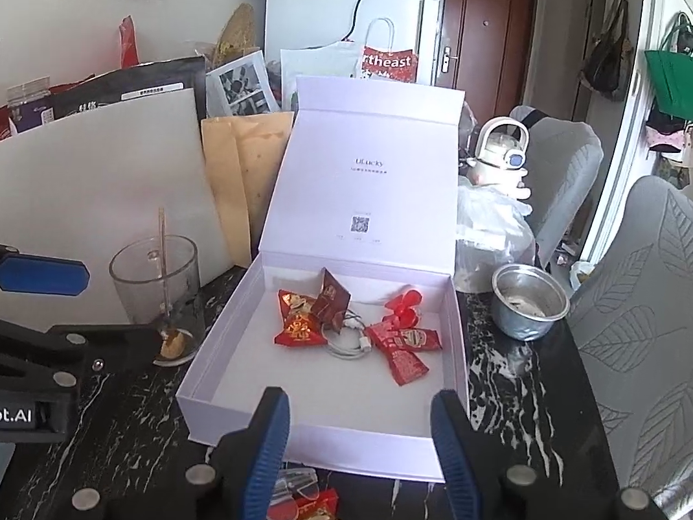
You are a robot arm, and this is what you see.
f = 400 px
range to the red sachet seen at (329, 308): 41.4 cm.
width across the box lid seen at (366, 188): 22.3 cm.
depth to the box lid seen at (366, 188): 47.1 cm.
